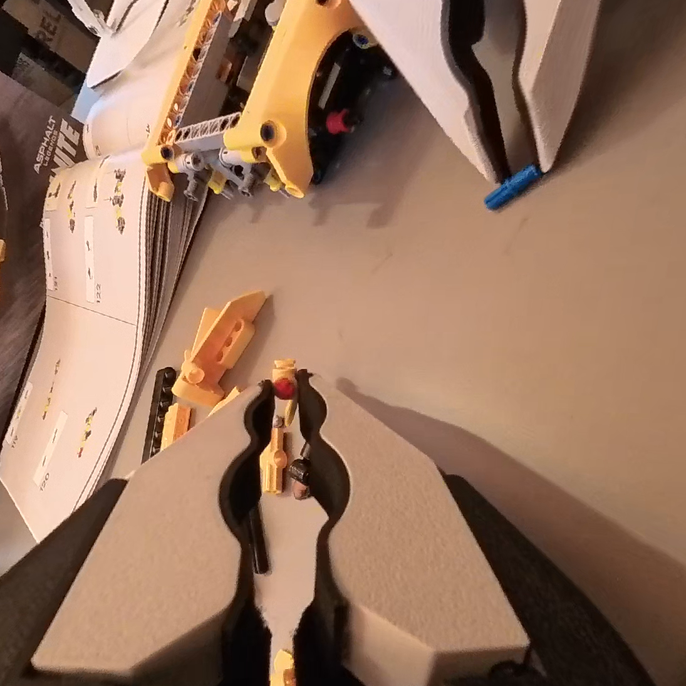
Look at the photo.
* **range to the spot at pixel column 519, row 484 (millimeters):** 130
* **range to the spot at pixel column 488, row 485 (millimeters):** 135
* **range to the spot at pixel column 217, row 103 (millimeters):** 255
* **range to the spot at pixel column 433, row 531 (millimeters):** 81
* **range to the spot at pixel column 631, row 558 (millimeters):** 109
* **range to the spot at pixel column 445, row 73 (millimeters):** 151
